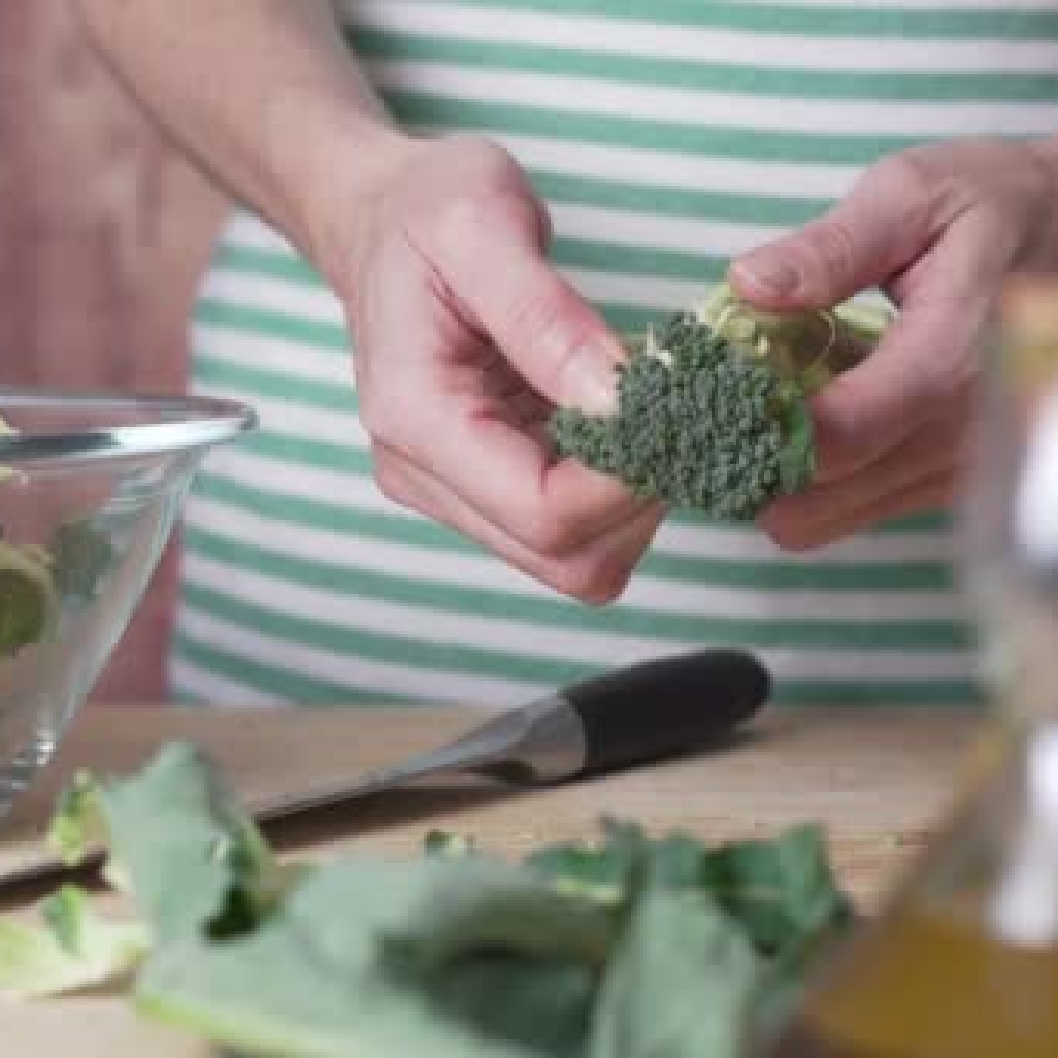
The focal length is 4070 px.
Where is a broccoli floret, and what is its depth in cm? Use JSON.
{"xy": [719, 403], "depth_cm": 107.6}
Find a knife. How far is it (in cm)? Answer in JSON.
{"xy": [524, 744], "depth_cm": 113.1}
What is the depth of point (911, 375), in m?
1.143
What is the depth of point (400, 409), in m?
1.187
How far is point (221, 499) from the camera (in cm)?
150.2
